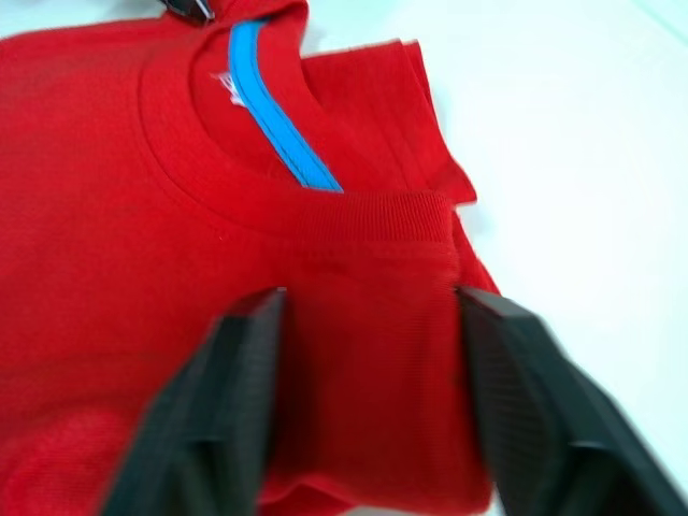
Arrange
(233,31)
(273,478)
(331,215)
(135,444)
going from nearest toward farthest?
(135,444), (273,478), (331,215), (233,31)

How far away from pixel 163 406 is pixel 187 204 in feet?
0.222

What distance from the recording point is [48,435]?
3.18 inches

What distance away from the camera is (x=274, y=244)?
0.357ft

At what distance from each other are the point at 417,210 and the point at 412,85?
0.194 ft

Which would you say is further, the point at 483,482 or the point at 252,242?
the point at 252,242

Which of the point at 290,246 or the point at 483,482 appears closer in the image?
the point at 483,482

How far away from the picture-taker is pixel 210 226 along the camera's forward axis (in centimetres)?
11.4

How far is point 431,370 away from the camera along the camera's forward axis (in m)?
0.085

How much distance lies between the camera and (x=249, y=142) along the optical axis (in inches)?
4.99

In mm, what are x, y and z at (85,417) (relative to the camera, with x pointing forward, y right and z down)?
(83, -52, 33)

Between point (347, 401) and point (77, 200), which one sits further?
point (77, 200)

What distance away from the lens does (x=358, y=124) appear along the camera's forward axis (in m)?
0.134

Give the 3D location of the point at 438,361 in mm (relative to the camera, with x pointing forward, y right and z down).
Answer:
(86, 19, 22)

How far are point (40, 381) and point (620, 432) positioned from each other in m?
0.112

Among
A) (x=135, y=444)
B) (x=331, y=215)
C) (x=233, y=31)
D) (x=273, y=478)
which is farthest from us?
(x=233, y=31)

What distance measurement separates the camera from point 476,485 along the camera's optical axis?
77mm

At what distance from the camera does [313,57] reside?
0.481 ft

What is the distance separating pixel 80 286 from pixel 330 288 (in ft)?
0.208

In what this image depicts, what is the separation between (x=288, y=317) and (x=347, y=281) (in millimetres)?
17

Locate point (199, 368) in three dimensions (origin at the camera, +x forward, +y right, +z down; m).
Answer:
(0.067, -0.023, 0.018)

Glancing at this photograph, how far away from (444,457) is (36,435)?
8.0 cm

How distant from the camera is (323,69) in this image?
5.68 inches
